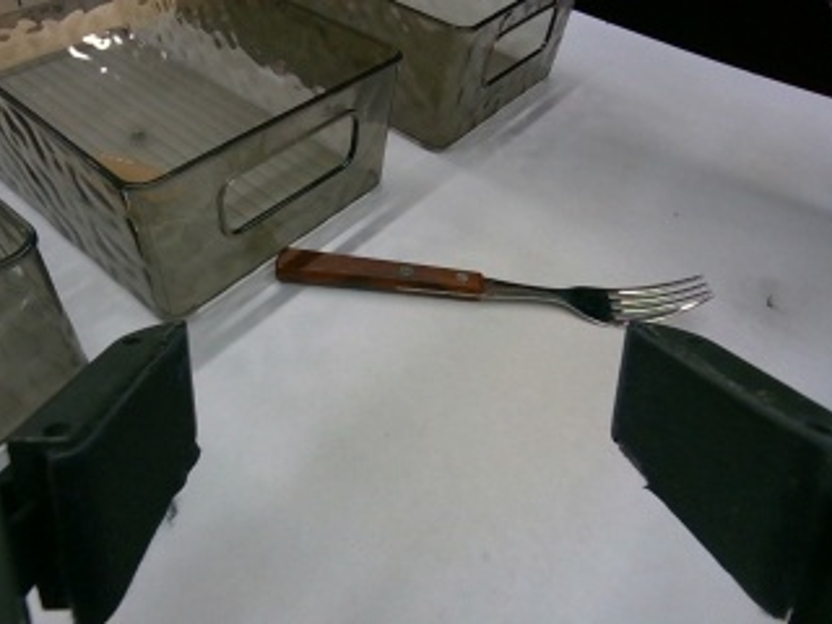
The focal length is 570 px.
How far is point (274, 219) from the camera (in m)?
0.261
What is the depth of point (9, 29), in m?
0.364
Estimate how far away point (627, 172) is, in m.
0.353
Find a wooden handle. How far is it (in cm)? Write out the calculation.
Pixel: (305, 266)
Edge pixels: (276, 263), (483, 286)
Apparent span = √((483 - 276)² + (286 - 263)²) = 208 px
Actual span ≈ 9.8 cm
Distance from the camera = focal length · actual span / apparent span = 570 · 9.8 / 208 = 26.9 cm
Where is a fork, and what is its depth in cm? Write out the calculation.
Pixel: (643, 305)
Edge pixels: (275, 274), (703, 304)
Apparent span = √((703 - 275)² + (304 - 274)²) = 429 px
Actual span ≈ 21.2 cm
Distance from the camera = focal length · actual span / apparent span = 570 · 21.2 / 429 = 28.2 cm
